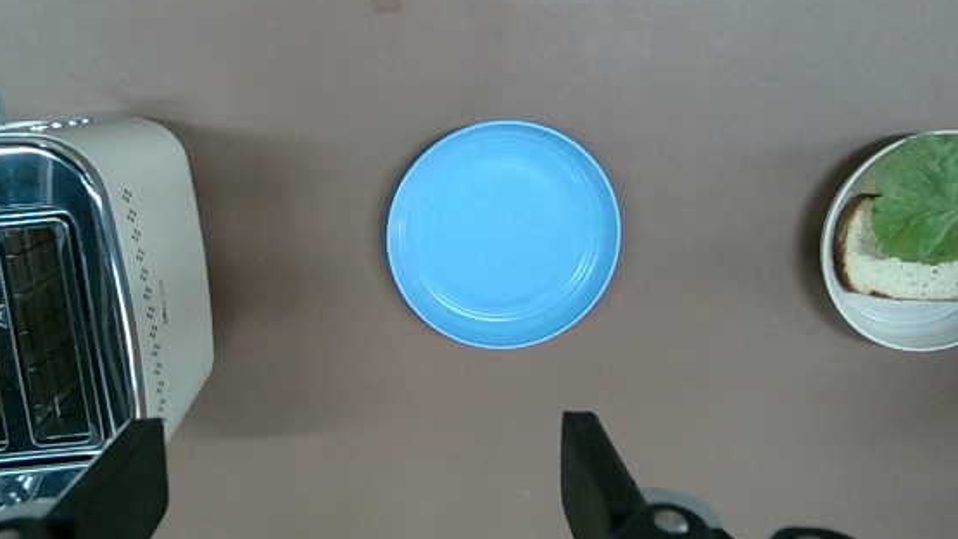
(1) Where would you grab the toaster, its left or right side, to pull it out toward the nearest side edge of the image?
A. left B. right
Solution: A. left
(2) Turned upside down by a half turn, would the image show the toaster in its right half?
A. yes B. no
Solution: A. yes
